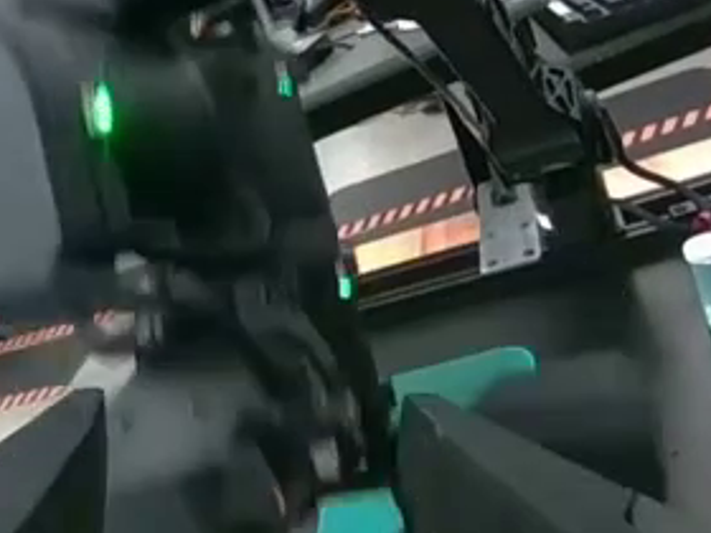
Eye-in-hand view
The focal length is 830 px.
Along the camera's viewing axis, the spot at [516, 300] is 71 cm out.
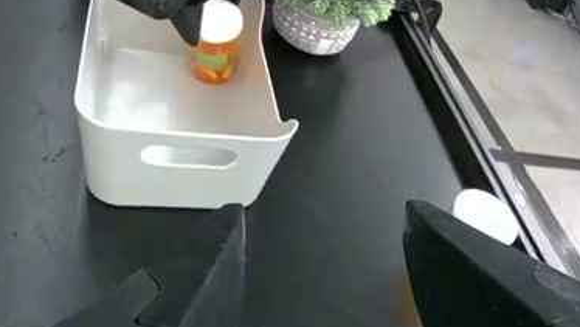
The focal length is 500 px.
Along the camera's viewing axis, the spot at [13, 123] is 36 cm out.
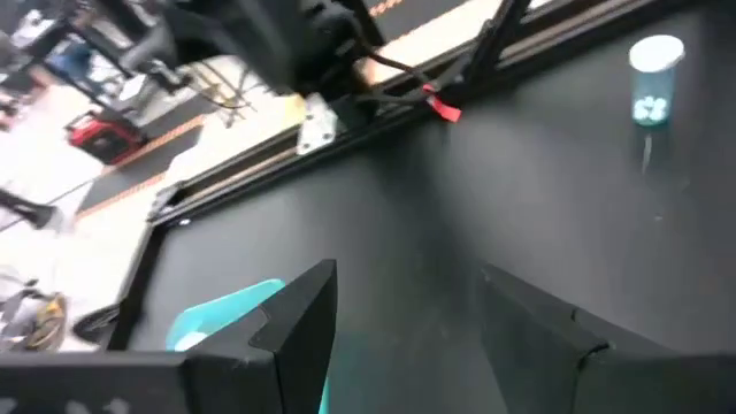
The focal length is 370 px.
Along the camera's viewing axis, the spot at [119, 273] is 233 cm out.
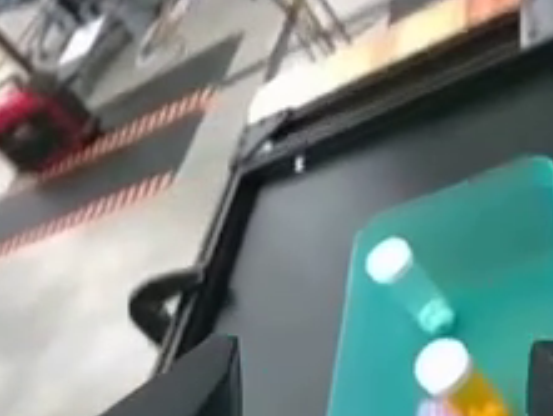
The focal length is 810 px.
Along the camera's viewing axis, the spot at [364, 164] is 67 cm out.
